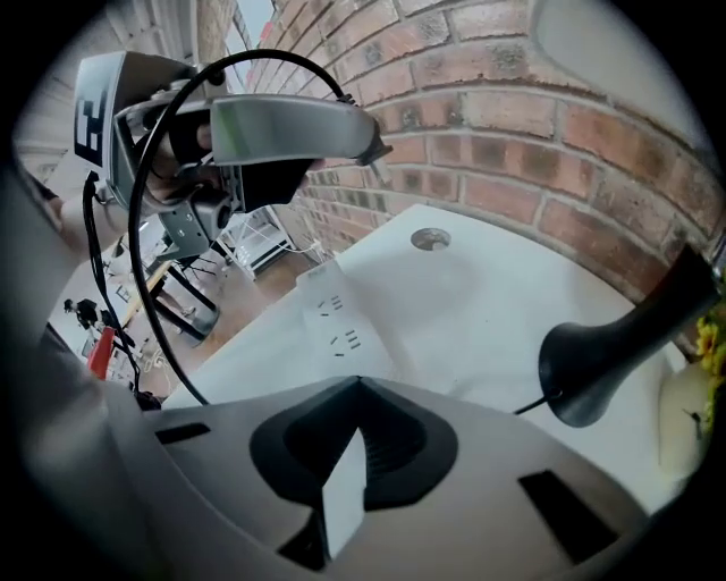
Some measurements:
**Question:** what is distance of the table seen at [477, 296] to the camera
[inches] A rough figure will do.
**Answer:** Its depth is about 6 in.

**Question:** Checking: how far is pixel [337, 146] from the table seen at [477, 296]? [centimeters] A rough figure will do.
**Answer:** Just about 17 cm.

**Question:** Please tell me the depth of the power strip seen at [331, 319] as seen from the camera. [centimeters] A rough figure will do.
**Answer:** It's roughly 15 cm from the lens.

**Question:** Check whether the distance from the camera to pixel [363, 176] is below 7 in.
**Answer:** Nope

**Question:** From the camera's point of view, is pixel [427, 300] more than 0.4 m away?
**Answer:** Nope

